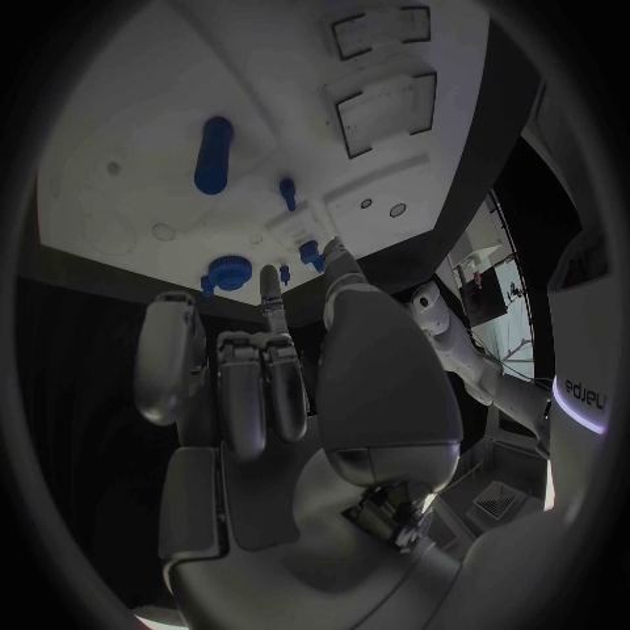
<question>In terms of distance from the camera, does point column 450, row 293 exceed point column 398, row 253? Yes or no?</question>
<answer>yes</answer>
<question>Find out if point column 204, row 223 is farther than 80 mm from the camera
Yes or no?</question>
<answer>yes</answer>
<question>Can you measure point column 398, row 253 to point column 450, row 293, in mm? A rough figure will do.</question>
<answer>Looks like 1416 mm.</answer>
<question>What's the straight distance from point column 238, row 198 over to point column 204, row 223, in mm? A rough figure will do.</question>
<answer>roughly 42 mm</answer>
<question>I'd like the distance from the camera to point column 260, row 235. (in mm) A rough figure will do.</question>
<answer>I'd estimate 188 mm.</answer>
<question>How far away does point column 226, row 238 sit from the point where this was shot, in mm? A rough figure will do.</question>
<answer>Somewhere near 174 mm.</answer>
